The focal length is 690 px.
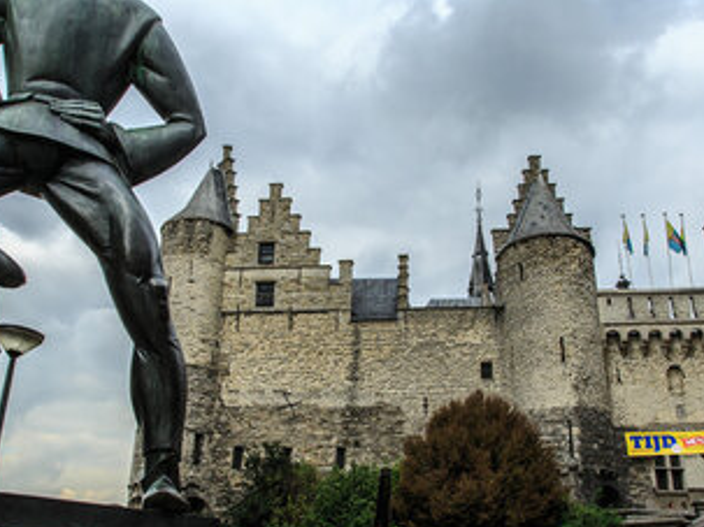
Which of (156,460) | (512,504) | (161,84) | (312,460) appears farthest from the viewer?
(312,460)

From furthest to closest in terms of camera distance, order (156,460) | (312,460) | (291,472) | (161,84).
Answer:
(312,460) → (291,472) → (161,84) → (156,460)

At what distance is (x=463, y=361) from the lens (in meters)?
28.9

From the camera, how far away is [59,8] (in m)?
2.66

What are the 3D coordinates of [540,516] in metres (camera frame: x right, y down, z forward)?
(4.20, 5.69, 15.26)

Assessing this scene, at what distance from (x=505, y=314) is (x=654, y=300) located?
276 inches

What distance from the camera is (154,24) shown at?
2.90 meters

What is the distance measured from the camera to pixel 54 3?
2.66m

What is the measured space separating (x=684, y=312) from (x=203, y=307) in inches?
815

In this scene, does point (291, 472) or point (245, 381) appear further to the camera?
point (245, 381)

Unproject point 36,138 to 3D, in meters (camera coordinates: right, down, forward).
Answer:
(-1.08, -0.42, 2.36)

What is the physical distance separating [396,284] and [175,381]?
101ft

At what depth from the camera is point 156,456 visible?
241 centimetres

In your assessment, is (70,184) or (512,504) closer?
(70,184)

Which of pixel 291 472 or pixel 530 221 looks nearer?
pixel 291 472

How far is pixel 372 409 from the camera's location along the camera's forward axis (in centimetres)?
2823

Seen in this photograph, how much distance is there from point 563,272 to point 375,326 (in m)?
8.00

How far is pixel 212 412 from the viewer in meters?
27.6

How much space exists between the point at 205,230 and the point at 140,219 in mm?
27850

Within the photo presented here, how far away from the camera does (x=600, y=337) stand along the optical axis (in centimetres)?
2854

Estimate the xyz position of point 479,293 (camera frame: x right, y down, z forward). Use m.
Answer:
(8.99, 2.26, 49.26)

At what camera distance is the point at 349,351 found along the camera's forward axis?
29.3 metres

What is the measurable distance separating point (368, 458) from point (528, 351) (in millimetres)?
7687
